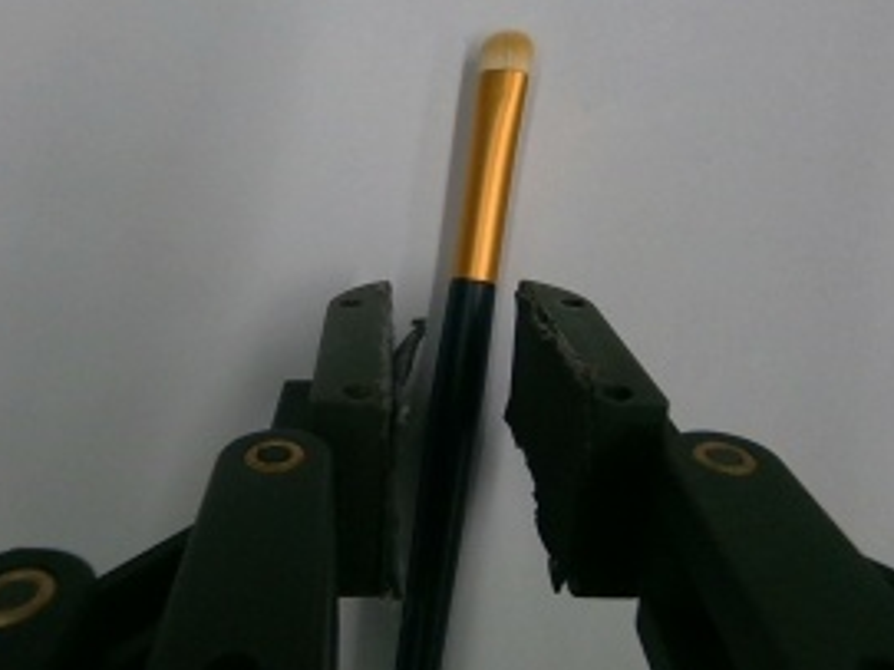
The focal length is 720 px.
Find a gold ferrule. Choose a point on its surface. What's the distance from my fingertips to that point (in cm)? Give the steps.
Where the fingertips would meet: at (453, 344), depth ≈ 11.4 cm
Gold ferrule: at (503, 84), depth ≈ 12.3 cm
Forward = object depth - fingertip depth = 12.3 - 11.4 = 0.9 cm
Right of the fingertips ≈ 0.9 cm
Down from the fingertips ≈ -4.4 cm
Distance = √(forward² + right² + down²) = √(0.9² + 0.9² + (-4.4)²) = 4.6 cm
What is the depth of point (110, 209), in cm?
11.9
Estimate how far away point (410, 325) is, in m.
0.12
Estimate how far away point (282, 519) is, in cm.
6.1
